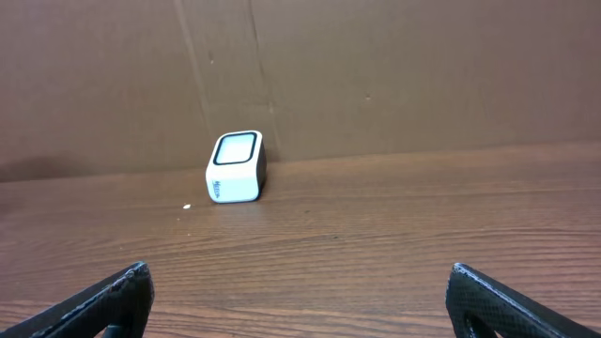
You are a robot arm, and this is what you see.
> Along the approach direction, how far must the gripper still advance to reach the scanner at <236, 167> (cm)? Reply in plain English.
Only counting the approach direction, the scanner at <236, 167> is forward of the fingertip plane by 39.3 cm.
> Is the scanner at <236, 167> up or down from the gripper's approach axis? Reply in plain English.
In the tool frame, pointing straight at the scanner at <236, 167> requires the gripper to move down.
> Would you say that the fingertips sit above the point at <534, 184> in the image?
No.
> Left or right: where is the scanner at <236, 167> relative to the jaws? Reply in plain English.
Measured against the claw, the scanner at <236, 167> lies left.
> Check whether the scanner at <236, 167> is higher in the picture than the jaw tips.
Yes.
